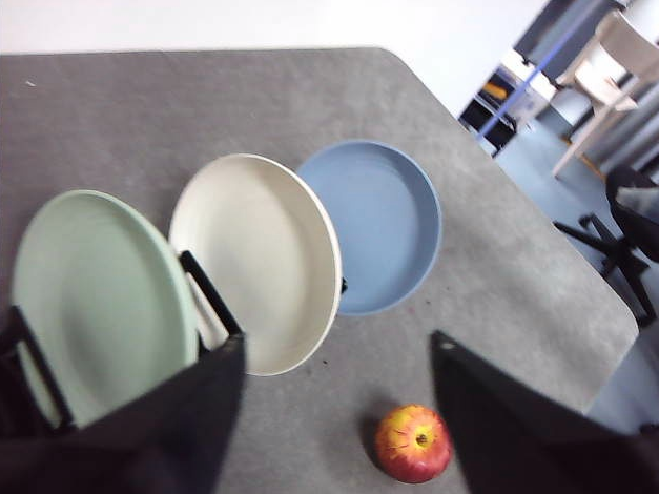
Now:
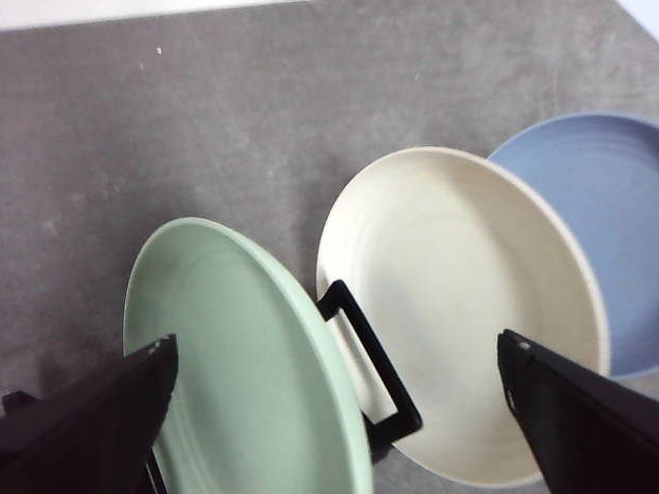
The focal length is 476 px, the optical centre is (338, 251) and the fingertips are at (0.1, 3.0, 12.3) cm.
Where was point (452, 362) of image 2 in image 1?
[266, 301]
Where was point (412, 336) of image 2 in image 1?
[240, 288]
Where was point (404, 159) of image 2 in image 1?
[227, 162]
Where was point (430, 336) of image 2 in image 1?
[252, 286]
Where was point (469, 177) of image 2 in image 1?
[270, 174]
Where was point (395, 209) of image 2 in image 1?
[224, 199]
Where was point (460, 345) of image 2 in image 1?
[271, 290]
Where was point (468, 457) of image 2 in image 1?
[276, 361]
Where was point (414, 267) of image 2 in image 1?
[240, 238]
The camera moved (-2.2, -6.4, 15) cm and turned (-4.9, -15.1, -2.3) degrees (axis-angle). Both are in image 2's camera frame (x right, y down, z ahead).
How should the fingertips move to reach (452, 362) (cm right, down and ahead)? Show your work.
In image 1: (266, 301)
Lens distortion: small
Without the rotation = (266, 301) rotated by (4.9, 15.1, 2.3) degrees = (391, 259)
Shift in y = 259 - 362 = -103 px
Pixels from centre = 259 - 251 = 8 px
Depth = (focal length × move down - pixels from centre × move ahead) / shift = (476 × (-6.4) - 8 × 15) / (-103) = (-3046.4 - 120) / (-103) = -3166.4 / (-103) = 30.7 cm
Right of the camera = (x - centre x) × depth / focal length = (452 - 338) × 30.7 / 476 = 7.4 cm
Down from the camera = (y - centre y) × depth / focal length = (362 - 251) × 30.7 / 476 = 7.2 cm
Offset = (right, down, depth) - fingertips = (7.4, 7.2, 30.7) - (0.1, 3.0, 12.3) = (7.3, 4.2, 18.4) cm
Is that point where the fingertips would close? no
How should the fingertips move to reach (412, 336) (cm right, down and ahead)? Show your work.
In image 1: (240, 288)
Lens distortion: small
Without the rotation = (240, 288) rotated by (4.9, 15.1, 2.3) degrees = (366, 245)
Shift in y = 245 - 336 = -91 px
Pixels from centre = 245 - 251 = -6 px
Depth = (focal length × move down - pixels from centre × move ahead) / shift = (476 × (-6.4) - (-6) × 15) / (-91) = (-3046.4 - (-90)) / (-91) = -2956.4 / (-91) = 32.5 cm
Right of the camera = (x - centre x) × depth / focal length = (412 - 338) × 32.5 / 476 = 5.1 cm
Down from the camera = (y - centre y) × depth / focal length = (336 - 251) × 32.5 / 476 = 5.8 cm
Offset = (right, down, depth) - fingertips = (5.1, 5.8, 32.5) - (0.1, 3.0, 12.3) = (5.0, 2.8, 20.2) cm
Is that point where the fingertips would close? no
